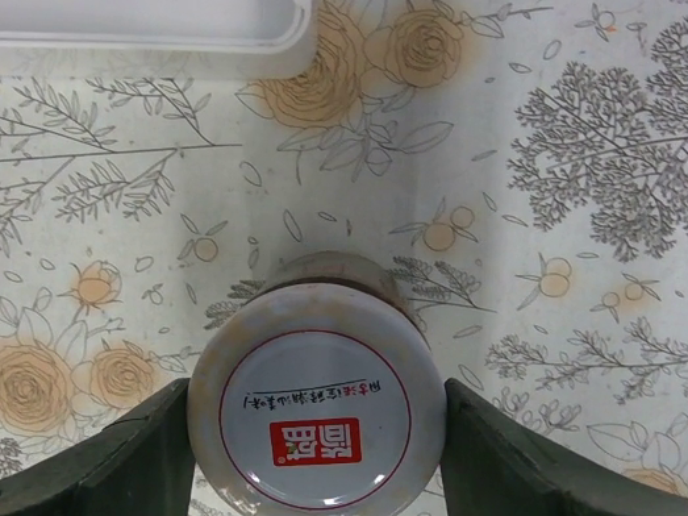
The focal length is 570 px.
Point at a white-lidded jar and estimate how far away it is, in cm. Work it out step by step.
Location: (317, 400)
Endpoints: (199, 464), (426, 345)
Size in the image = sqrt((426 - 199)^2 + (464 - 345)^2) = 256 px
Real size: about 5.9 cm
Depth = focal length * real size / size in the image = 570 * 5.9 / 256 = 13.1 cm
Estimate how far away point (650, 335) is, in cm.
21.8
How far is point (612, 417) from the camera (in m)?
0.23
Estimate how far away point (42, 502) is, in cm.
7.2
